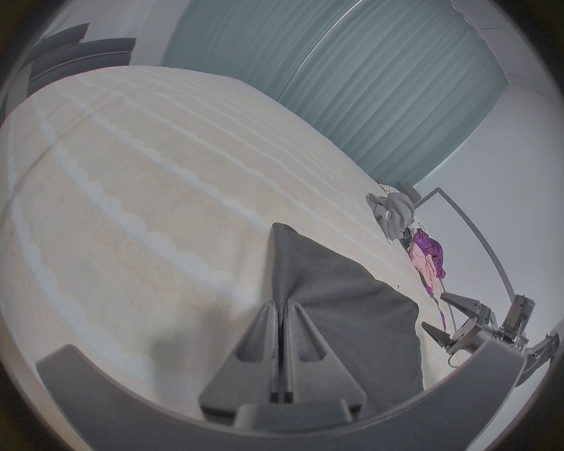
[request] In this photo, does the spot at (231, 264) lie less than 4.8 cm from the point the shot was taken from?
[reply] No
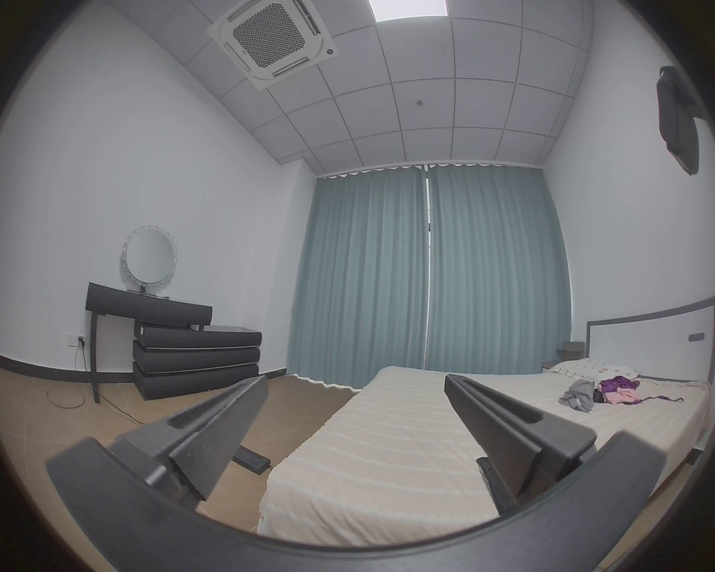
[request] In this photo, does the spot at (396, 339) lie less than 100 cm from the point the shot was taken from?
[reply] No
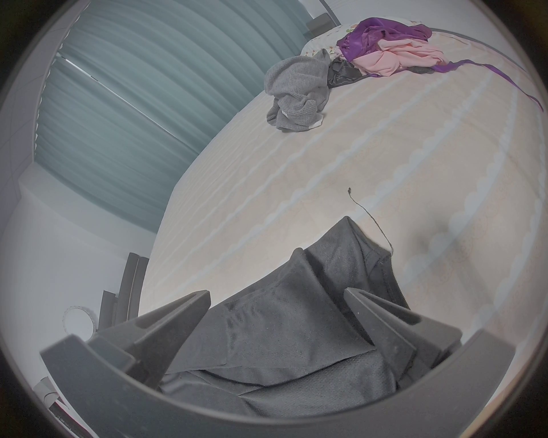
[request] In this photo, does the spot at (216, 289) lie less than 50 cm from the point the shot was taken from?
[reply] Yes
